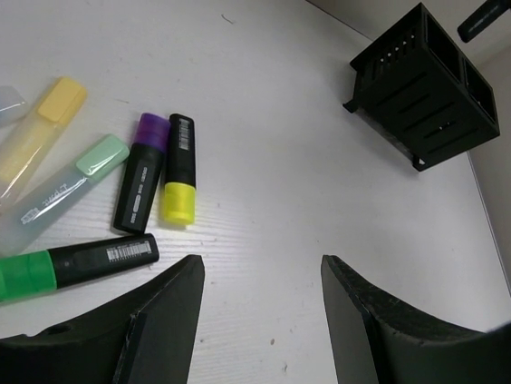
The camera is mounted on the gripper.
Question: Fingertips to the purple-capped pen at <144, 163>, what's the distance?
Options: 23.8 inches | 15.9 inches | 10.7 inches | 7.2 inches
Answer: 7.2 inches

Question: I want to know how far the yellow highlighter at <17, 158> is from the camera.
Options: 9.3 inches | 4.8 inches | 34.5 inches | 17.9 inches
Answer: 9.3 inches

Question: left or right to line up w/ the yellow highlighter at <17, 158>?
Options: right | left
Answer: left

